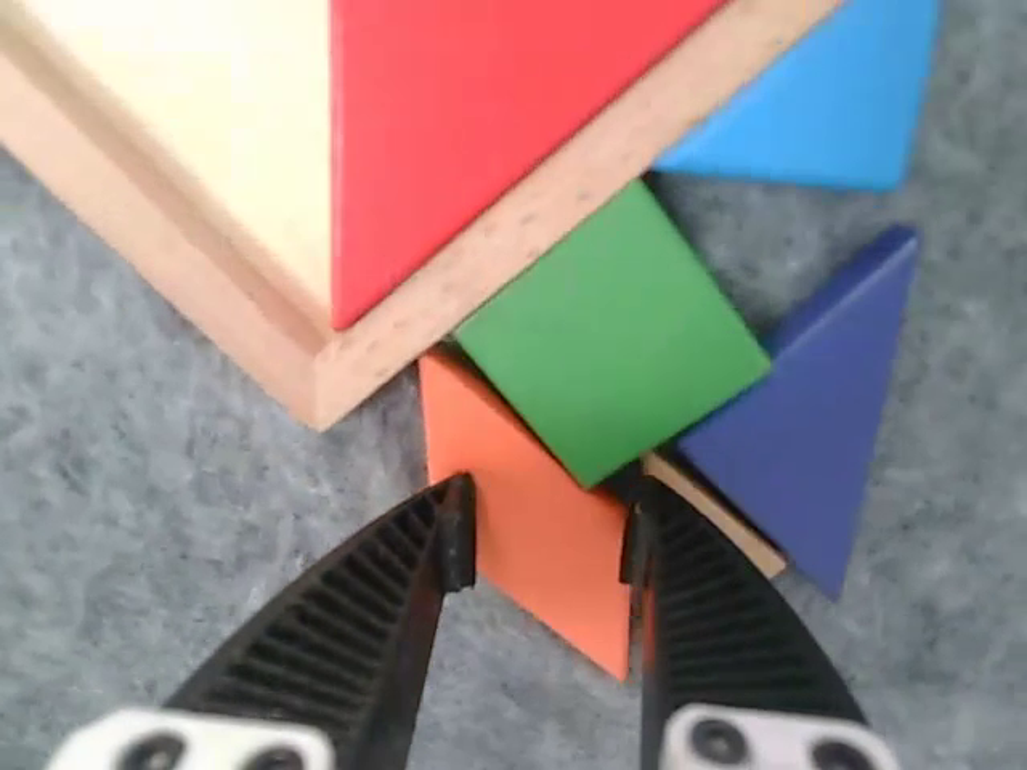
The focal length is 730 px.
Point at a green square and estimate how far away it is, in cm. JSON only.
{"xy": [612, 337], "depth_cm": 10.8}
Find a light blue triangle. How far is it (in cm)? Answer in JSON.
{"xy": [819, 105], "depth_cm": 9.6}
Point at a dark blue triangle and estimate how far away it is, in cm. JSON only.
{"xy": [811, 435], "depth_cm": 11.8}
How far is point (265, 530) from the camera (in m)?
0.131
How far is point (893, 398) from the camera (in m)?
0.125
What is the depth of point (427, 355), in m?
0.112
